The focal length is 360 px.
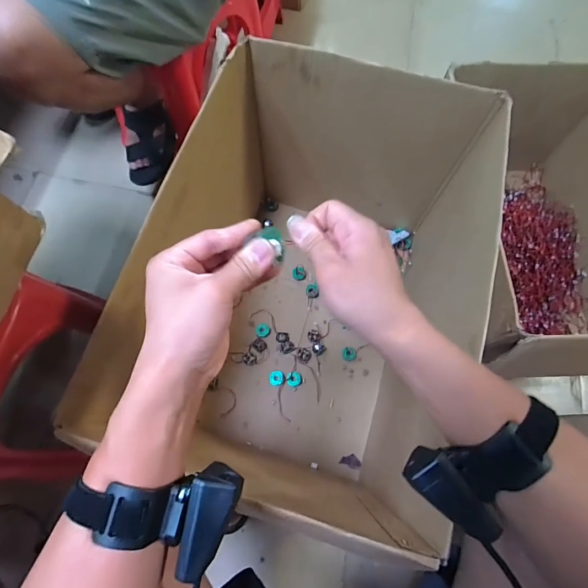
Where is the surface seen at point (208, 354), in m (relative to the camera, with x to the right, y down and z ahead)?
(-0.061, 0.043, 0.256)

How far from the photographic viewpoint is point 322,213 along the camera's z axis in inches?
11.89

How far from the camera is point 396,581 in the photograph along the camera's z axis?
675 millimetres

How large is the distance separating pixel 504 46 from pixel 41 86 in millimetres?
1431

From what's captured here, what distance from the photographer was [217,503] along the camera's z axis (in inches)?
9.52

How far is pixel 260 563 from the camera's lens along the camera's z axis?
727 mm

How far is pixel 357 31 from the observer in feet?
4.12

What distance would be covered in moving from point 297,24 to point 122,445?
154.4 cm

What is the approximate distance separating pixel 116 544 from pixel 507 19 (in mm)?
1854

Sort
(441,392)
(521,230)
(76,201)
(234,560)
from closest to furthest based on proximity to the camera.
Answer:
(441,392) < (234,560) < (521,230) < (76,201)

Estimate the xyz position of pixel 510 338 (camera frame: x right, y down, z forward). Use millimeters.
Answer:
(350, 72, 580)

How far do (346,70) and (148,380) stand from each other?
56.9cm

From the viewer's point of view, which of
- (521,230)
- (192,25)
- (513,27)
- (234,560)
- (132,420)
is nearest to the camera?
(132,420)

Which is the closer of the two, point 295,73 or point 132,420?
point 132,420

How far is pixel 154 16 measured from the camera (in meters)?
0.52

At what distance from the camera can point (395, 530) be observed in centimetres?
41.9

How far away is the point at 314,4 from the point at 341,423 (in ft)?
4.69

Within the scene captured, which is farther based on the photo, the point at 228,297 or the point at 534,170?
the point at 534,170

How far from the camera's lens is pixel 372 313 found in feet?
0.86

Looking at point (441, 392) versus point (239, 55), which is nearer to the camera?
point (441, 392)

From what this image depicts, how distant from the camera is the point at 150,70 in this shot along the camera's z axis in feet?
2.31

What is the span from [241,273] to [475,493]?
23.2cm

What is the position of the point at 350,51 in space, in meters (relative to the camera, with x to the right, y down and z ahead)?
(0.201, -0.865, 1.276)
